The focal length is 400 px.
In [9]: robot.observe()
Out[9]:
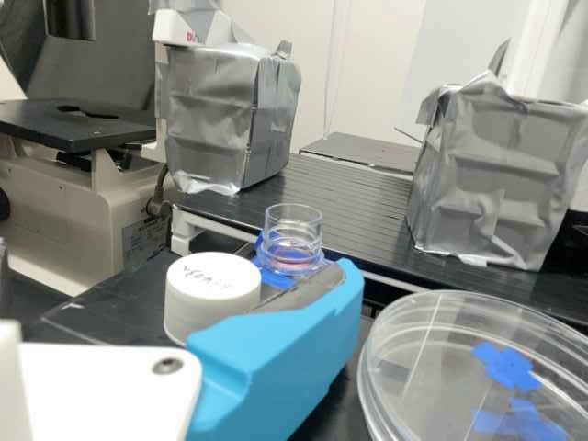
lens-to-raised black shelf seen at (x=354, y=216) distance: 13.5 inches
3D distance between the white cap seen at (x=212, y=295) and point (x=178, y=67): 10.2 inches
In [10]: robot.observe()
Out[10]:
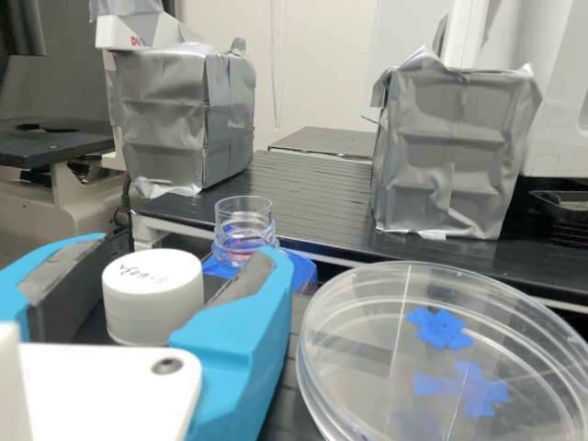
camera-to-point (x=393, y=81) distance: 10.2 inches
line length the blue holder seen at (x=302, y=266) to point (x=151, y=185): 7.4 inches
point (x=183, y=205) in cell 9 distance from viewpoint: 12.2 inches
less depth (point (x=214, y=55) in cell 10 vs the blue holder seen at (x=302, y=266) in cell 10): the blue holder seen at (x=302, y=266) in cell 10
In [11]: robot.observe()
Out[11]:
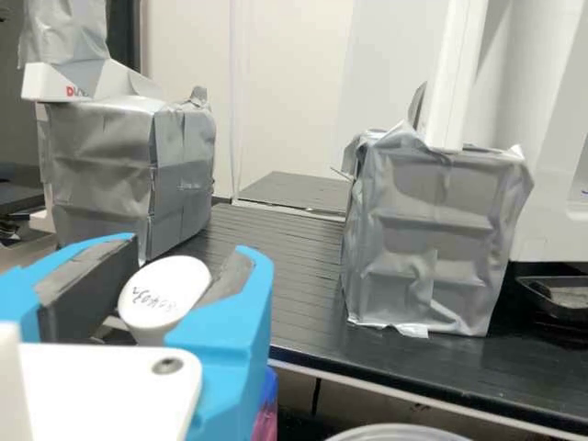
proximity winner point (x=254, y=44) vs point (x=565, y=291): point (x=565, y=291)
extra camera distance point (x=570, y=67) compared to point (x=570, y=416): 1.7 inches
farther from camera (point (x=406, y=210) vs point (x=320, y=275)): point (x=320, y=275)
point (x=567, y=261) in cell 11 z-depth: 11.1 inches
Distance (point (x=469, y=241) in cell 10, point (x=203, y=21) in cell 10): 43.9 inches
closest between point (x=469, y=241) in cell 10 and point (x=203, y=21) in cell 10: point (x=469, y=241) in cell 10
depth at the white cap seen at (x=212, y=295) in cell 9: 6.0 inches
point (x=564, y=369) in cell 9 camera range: 5.5 inches
